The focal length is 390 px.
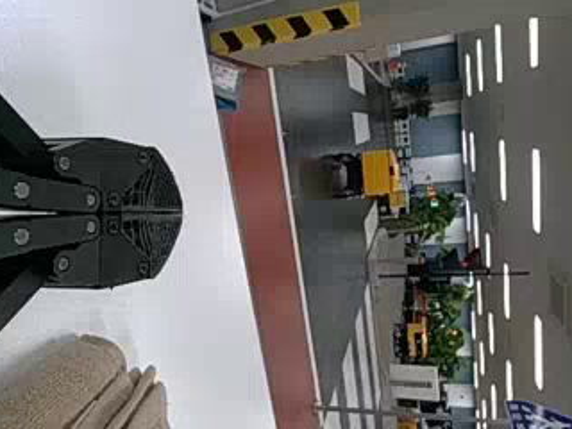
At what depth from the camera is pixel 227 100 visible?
2.064m

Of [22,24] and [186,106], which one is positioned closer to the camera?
[22,24]

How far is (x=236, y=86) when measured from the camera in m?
2.041

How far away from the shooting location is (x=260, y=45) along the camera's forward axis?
80.57 inches

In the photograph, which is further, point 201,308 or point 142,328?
point 201,308

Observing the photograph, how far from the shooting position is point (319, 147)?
4.297 metres

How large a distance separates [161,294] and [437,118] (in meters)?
14.364

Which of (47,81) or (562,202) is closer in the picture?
(47,81)

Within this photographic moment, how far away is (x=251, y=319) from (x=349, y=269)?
4.873m

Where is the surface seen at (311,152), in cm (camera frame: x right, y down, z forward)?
(27.4, -64.2, 402.4)

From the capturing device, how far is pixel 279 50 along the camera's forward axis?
231.5cm

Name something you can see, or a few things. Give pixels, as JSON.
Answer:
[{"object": "towel", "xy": [65, 388]}]

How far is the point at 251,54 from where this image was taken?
235.2cm

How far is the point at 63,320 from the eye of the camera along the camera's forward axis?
0.874 ft

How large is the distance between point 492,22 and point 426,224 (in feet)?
22.938

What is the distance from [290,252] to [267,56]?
5.066 ft

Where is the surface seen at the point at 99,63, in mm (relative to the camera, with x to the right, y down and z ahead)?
(-143, -116, 304)

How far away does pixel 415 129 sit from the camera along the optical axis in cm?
1353.5
